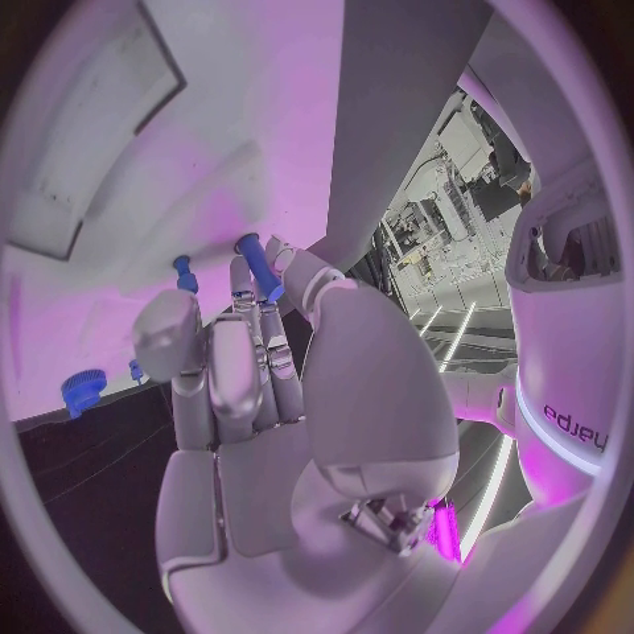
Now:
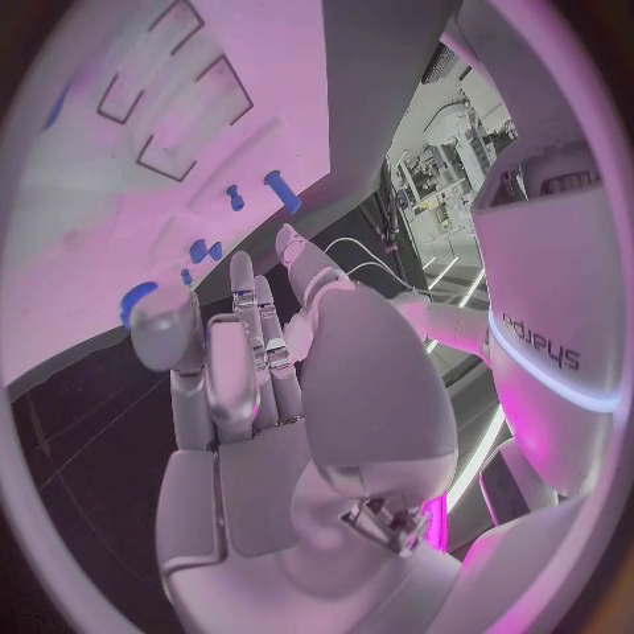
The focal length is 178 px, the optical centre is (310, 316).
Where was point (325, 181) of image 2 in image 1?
[317, 247]
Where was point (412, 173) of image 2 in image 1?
[394, 230]
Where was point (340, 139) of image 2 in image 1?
[343, 191]
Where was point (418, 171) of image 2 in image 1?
[399, 228]
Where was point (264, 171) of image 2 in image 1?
[236, 233]
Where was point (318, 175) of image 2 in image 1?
[312, 239]
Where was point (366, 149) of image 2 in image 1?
[368, 207]
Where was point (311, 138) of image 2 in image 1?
[306, 184]
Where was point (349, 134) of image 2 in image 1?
[354, 184]
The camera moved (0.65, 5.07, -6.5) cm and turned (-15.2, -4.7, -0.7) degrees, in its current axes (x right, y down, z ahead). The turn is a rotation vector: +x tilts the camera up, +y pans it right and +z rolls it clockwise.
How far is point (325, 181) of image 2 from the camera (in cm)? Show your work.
In image 1: (317, 247)
Lens distortion: too large to triangulate
Estimated depth: about 29.0 cm
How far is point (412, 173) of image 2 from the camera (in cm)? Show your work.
In image 1: (394, 230)
Lens distortion: too large to triangulate
Estimated depth: about 246.4 cm
